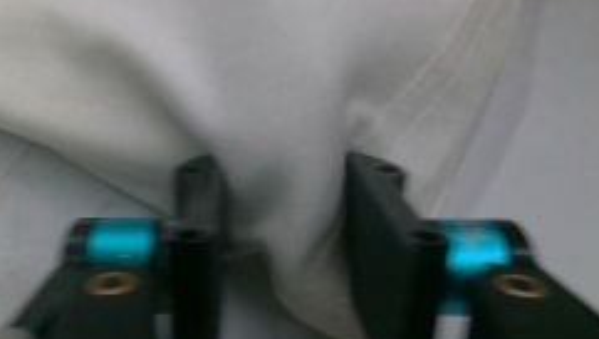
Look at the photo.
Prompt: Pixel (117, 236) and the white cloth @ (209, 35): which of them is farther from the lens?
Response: white cloth @ (209, 35)

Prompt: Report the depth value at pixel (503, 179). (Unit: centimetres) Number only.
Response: 13.7

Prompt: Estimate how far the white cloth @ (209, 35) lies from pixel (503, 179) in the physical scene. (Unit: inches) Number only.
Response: 3.1

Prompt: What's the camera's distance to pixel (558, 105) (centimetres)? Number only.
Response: 15.4

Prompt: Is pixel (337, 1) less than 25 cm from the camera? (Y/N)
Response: Y

